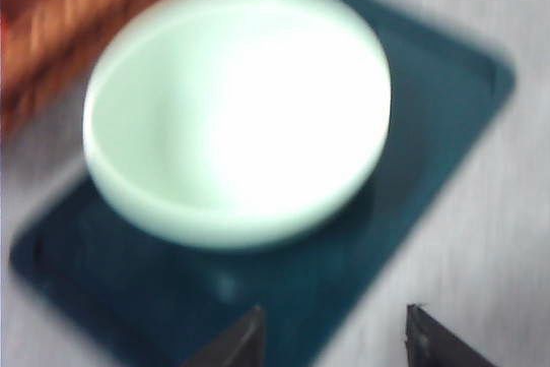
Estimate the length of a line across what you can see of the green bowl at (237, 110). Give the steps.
True size: about 13.0 cm
Edge pixels: (84, 112), (389, 112)
Apparent size = 389 - 84 = 305 px
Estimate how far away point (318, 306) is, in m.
0.220
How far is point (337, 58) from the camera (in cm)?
21.9
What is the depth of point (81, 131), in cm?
26.7
